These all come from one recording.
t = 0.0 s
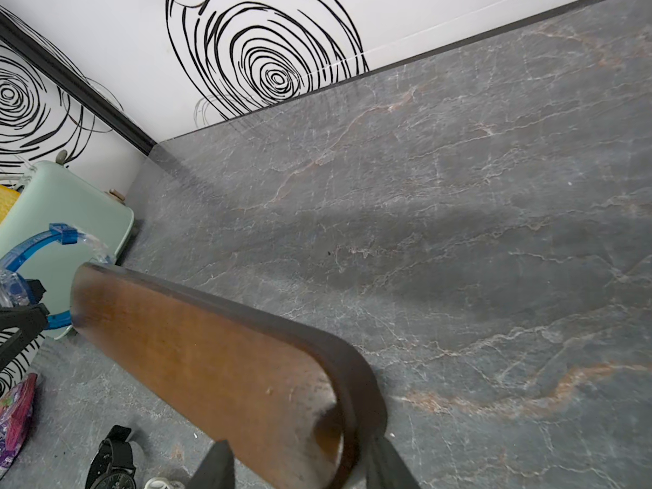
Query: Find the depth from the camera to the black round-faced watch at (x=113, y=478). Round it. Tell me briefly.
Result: 32 cm from the camera.
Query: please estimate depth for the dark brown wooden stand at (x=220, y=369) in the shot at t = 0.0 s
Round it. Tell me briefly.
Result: Approximately 13 cm.
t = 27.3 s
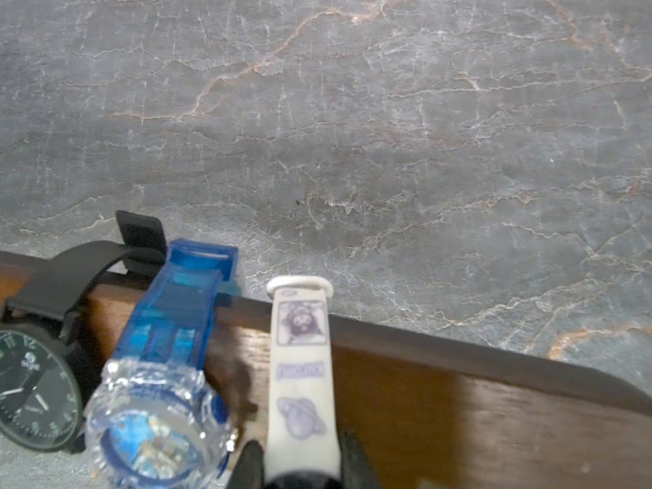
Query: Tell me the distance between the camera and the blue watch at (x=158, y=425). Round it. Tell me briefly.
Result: The blue watch at (x=158, y=425) sits about 9 cm away.
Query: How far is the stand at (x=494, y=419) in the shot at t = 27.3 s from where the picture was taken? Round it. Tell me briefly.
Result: 9 cm or so.
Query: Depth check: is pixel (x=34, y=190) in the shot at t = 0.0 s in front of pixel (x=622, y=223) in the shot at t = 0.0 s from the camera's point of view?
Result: no
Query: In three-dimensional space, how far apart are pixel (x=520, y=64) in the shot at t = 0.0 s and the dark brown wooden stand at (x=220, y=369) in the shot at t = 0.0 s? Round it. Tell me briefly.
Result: 34 cm
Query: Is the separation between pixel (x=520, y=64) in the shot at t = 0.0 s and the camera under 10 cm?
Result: no
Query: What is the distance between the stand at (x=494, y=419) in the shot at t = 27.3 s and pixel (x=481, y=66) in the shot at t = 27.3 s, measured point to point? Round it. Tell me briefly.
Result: ~28 cm
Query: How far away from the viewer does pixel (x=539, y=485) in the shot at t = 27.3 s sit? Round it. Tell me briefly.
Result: That's 9 cm.
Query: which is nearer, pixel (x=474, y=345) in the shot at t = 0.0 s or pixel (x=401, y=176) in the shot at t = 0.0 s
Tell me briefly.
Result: Going with pixel (x=474, y=345) in the shot at t = 0.0 s.
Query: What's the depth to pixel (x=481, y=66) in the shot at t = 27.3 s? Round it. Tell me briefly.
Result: 30 cm or so.
